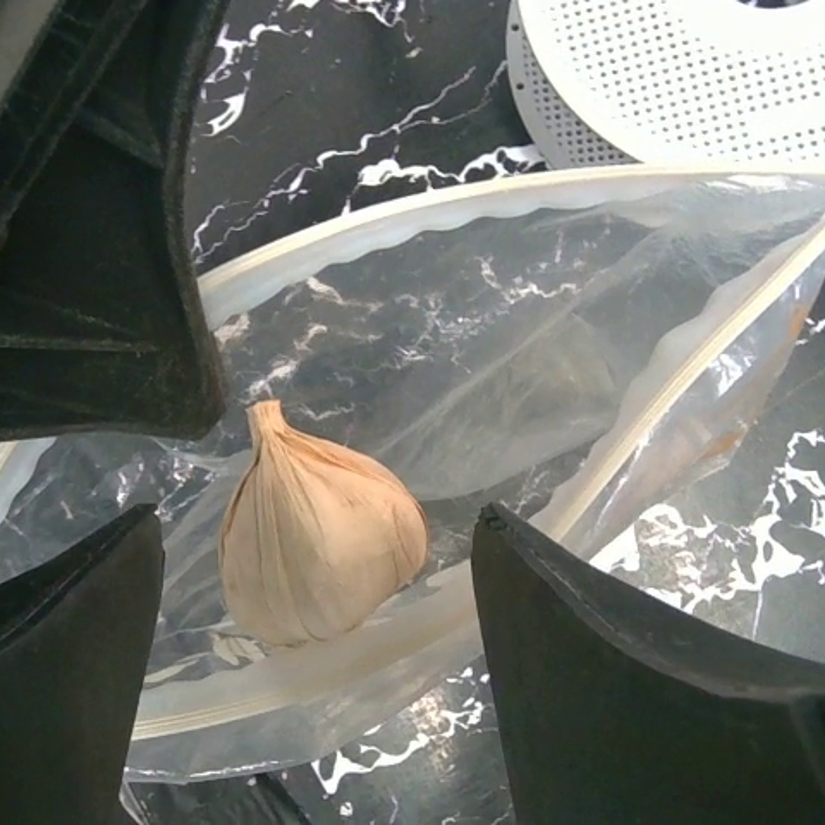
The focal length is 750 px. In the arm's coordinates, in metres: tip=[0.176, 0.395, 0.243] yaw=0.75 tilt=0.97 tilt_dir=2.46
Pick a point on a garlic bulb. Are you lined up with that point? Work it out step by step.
Garlic bulb: at (325, 540)
Where the gripper would land if lowered straight down: (323, 513)
Gap right in the picture ≈ 0.000 m
Gap up in the picture ≈ -0.006 m
Picture right, in the arm's axes = (cos(yaw), sin(yaw)) = (cos(0.75), sin(0.75)) = (0.732, 0.682)
Picture up, in the arm's axes = (-sin(yaw), cos(yaw)) = (-0.682, 0.732)
Move = gap right × picture right + gap up × picture up = 0.000 × (0.732, 0.682) + (-0.006) × (-0.682, 0.732) = (0.004, -0.004) m
New position = tip + move = (0.176, 0.395) + (0.004, -0.004) = (0.180, 0.391) m
Distance to move = √(0.004² + (-0.004)²) = 0.006 m
Lined up (within 0.02 m)? 0.006 < 0.02, so yes
